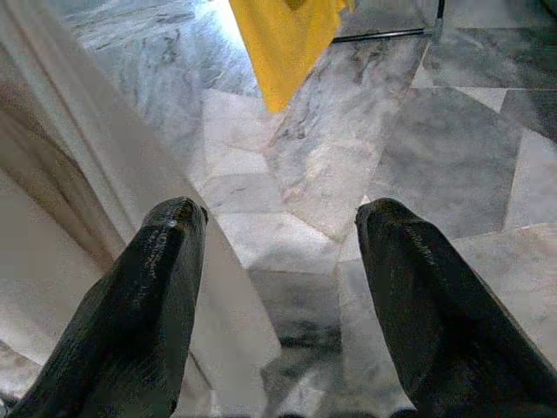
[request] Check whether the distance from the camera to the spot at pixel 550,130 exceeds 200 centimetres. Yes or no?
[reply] no
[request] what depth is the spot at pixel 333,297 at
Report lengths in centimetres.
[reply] 74.7 centimetres
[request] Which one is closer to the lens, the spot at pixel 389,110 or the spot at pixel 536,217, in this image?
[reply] the spot at pixel 536,217
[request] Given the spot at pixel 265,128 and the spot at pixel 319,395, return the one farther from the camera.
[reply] the spot at pixel 265,128
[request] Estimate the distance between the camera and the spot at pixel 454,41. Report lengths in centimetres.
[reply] 112.0 centimetres
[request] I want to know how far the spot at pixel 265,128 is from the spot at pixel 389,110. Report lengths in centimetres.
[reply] 36.2 centimetres
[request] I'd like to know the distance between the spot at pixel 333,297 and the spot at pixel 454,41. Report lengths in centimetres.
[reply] 92.8 centimetres
